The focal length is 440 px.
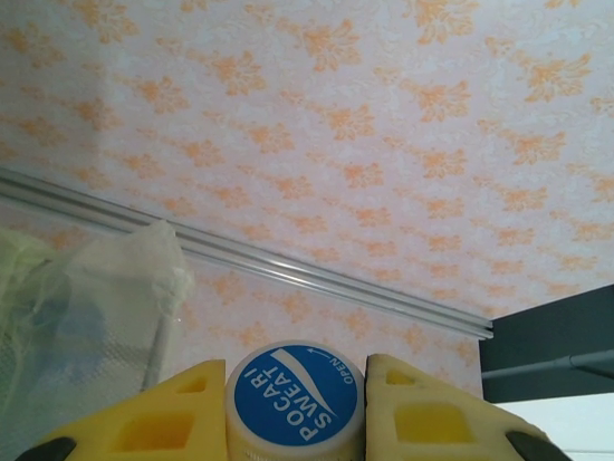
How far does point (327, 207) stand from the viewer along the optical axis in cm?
60.2

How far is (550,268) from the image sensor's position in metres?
0.682

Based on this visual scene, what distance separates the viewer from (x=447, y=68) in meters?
0.382

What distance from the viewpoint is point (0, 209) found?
0.608m

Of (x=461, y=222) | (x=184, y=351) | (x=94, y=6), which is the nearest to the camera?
(x=94, y=6)

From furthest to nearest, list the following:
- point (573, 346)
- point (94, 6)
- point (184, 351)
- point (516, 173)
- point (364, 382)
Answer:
point (573, 346) → point (184, 351) → point (516, 173) → point (94, 6) → point (364, 382)

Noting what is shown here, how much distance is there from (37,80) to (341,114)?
1.045ft

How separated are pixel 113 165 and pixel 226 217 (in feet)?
0.565

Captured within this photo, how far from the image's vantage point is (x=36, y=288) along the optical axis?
28.6 centimetres

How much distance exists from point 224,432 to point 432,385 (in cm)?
3.6

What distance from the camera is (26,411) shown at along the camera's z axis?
247 millimetres

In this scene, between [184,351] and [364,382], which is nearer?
[364,382]

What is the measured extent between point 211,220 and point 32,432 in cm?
44.4

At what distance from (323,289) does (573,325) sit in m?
2.002

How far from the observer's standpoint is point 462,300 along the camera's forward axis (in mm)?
832

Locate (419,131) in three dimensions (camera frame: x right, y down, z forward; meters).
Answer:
(0.116, -0.103, 0.456)

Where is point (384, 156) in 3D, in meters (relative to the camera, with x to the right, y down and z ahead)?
(0.087, -0.083, 0.496)

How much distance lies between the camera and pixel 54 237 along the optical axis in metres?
0.626

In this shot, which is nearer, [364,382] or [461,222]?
[364,382]

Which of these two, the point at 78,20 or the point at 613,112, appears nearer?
the point at 78,20

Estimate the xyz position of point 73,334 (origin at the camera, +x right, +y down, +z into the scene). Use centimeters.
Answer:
(-14.9, 6.6, 27.5)

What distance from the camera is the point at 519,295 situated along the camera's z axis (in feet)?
2.570

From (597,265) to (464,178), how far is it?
30.5 centimetres
